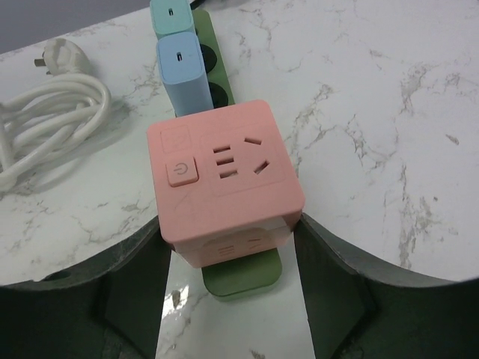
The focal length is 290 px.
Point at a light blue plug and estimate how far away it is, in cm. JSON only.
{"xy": [178, 50], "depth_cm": 16.9}
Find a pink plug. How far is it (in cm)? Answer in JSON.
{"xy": [230, 196], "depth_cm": 11.8}
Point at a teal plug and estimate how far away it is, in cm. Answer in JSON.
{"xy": [172, 16], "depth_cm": 18.2}
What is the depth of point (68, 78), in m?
0.220
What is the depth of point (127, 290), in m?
0.087
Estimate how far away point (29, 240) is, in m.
0.202
